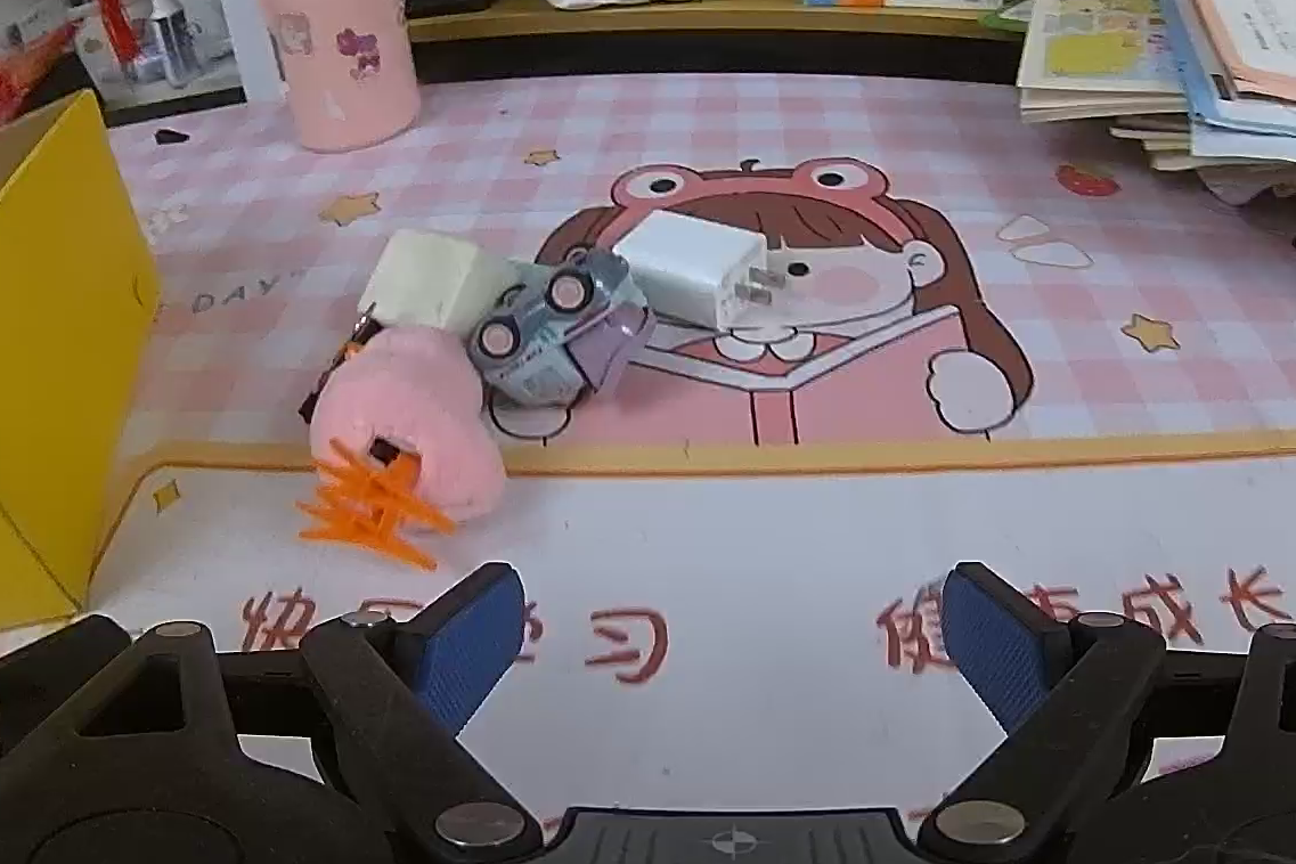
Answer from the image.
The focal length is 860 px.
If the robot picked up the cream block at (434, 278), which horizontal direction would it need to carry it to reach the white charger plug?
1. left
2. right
2. right
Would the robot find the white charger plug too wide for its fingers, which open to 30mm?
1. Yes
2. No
1. Yes
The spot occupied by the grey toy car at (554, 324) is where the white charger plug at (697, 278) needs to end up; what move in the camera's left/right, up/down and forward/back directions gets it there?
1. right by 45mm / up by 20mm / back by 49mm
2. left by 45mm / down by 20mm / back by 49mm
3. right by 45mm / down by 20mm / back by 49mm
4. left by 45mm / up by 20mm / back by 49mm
2. left by 45mm / down by 20mm / back by 49mm
